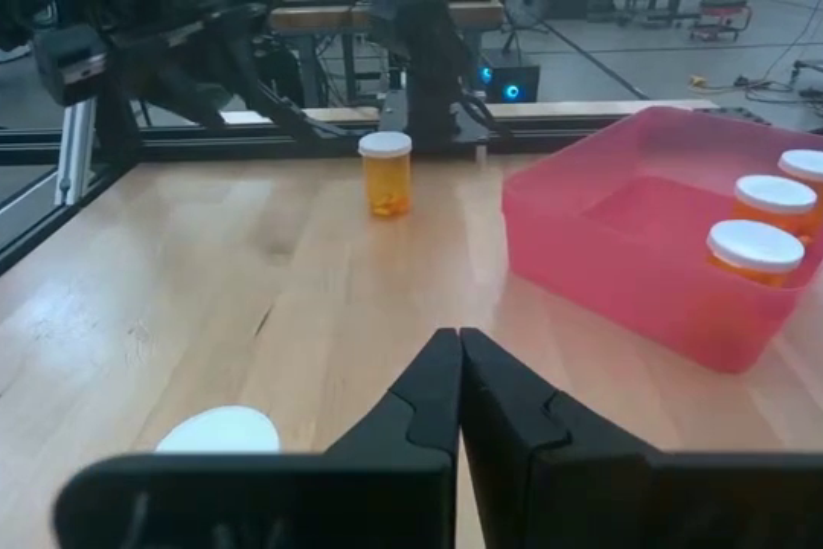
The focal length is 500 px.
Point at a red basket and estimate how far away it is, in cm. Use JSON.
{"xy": [614, 206], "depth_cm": 45.3}
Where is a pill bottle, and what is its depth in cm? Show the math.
Position in the image: (383, 145)
Edge pixels: (384, 131), (384, 215)
Apparent size = 215 - 131 = 84 px
Actual size ≈ 7.4 cm
Depth = focal length × actual size / apparent size = 500 × 7.4 / 84 = 44.0 cm
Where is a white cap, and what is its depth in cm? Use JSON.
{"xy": [749, 244], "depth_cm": 27.3}
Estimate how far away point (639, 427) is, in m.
0.258
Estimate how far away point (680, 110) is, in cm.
47.0
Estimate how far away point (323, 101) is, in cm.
190.3
